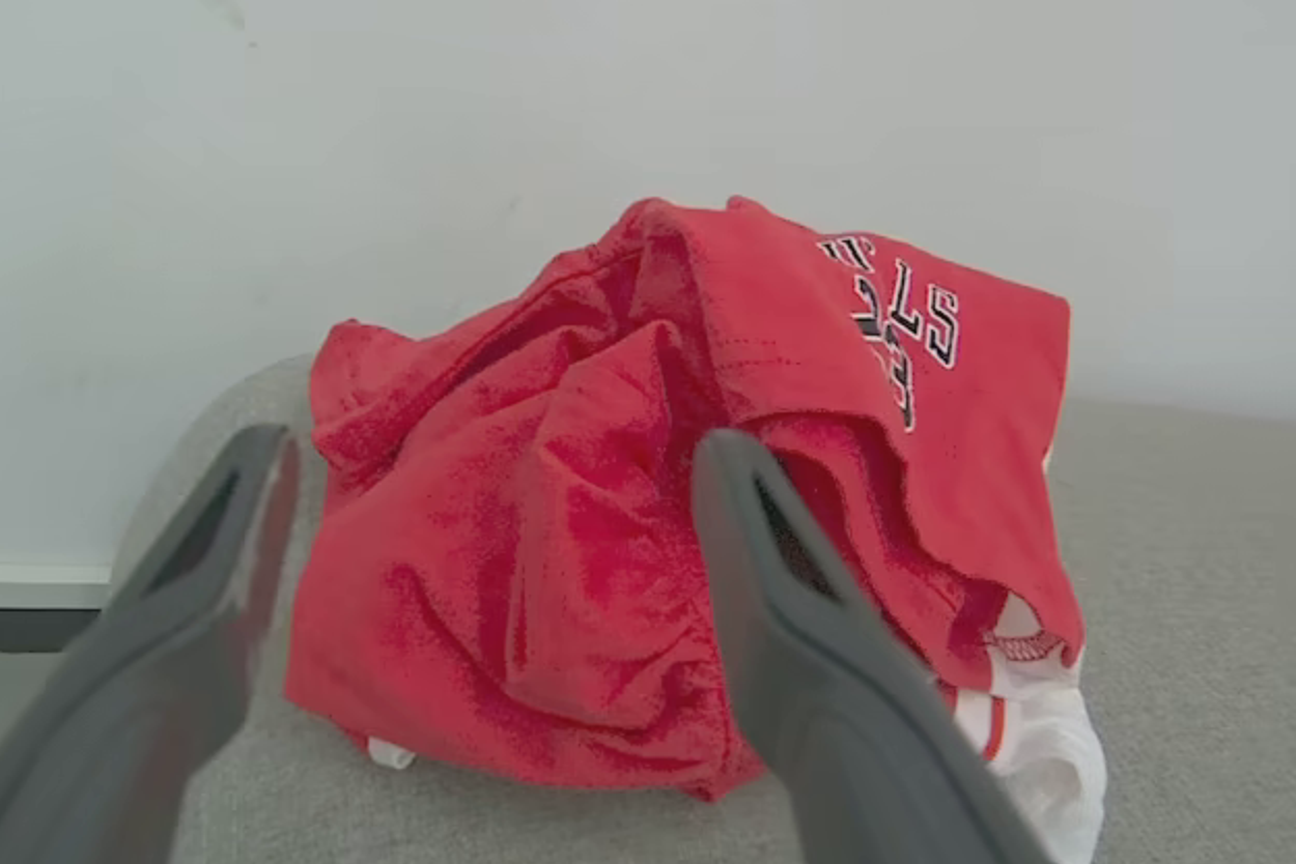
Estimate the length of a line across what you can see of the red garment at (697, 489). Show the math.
Real size ≈ 12.6 cm
Endpoints: (674, 783), (720, 209)
Apparent size = √((720 - 674)² + (783 - 209)²) = 576 px
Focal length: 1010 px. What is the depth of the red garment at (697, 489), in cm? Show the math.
Depth = focal length × real size / apparent size = 1010 × 12.6 / 576 = 22.1 cm
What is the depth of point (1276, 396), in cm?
72.2
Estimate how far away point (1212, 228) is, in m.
0.625
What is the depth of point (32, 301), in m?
0.514
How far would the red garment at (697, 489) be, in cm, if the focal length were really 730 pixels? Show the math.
Depth = focal length × real size / apparent size = 730 × 12.6 / 576 = 16.0 cm
